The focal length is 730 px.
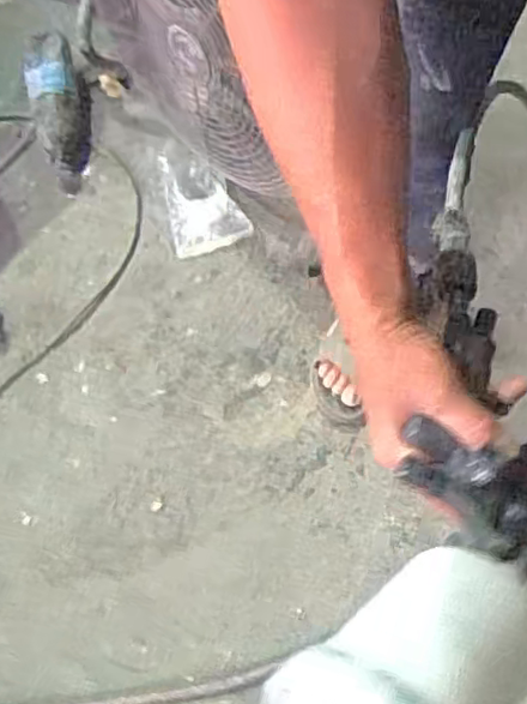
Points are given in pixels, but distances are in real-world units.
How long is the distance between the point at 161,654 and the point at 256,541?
0.185 m

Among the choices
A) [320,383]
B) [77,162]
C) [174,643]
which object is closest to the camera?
[174,643]

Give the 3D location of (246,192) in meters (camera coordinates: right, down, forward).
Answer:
(-0.024, -0.226, 1.112)

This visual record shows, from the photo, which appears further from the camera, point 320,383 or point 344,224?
point 320,383

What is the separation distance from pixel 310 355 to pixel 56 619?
0.482 meters

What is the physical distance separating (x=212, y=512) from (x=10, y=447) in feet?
0.929

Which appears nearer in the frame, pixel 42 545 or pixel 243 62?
pixel 243 62

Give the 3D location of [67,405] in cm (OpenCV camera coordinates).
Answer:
(-26.6, 7.7, 100.9)

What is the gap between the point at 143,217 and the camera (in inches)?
44.40

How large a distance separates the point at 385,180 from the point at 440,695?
0.938 feet

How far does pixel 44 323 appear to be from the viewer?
106.4 centimetres

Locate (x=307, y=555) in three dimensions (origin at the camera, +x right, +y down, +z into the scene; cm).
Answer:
(5.7, 26.7, 93.0)

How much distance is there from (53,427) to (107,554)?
0.192m

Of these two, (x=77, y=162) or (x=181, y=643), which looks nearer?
(x=181, y=643)

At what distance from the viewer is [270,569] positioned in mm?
923

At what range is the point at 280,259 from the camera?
108.4cm

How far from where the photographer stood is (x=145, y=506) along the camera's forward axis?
946 mm

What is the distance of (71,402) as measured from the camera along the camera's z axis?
3.321 ft

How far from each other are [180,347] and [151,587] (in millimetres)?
334

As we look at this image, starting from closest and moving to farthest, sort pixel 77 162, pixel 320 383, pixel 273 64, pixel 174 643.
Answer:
1. pixel 273 64
2. pixel 174 643
3. pixel 320 383
4. pixel 77 162

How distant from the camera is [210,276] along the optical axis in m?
1.092

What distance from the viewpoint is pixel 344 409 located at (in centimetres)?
99.5

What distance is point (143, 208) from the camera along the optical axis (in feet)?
3.717
